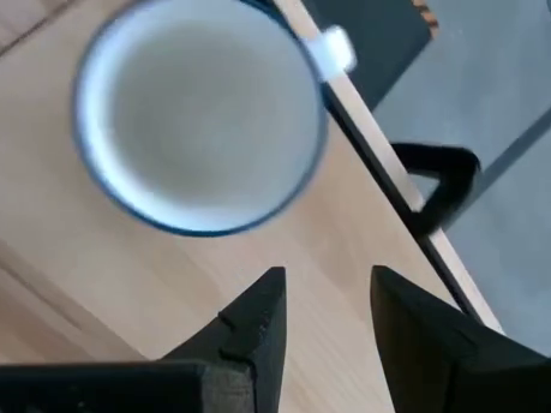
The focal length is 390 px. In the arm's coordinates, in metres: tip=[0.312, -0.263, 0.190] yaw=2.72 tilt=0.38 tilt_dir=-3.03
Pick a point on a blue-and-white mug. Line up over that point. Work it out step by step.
Blue-and-white mug: at (201, 118)
Going straight down, the gripper lands at: (235, 208)
Gap right in the image ~ -0.030 m
Gap up in the image ~ 0.048 m
Image right, in the arm's axes = (cos(yaw), sin(yaw)) = (cos(2.72), sin(2.72)) = (-0.912, 0.409)
Image up, in the arm's axes = (-sin(yaw), cos(yaw)) = (-0.409, -0.912)
Move = gap right * image right + gap up * image up = -0.030 * (-0.912, 0.409) + 0.048 * (-0.409, -0.912) = (0.008, -0.056) m
New position = tip + move = (0.312, -0.263) + (0.008, -0.056) = (0.320, -0.319) m
Length of the move = sqrt(0.008**2 + (-0.056)**2) = 0.057 m
Lined up before the move (within 0.02 m)? 0.057 >= 0.02, so no
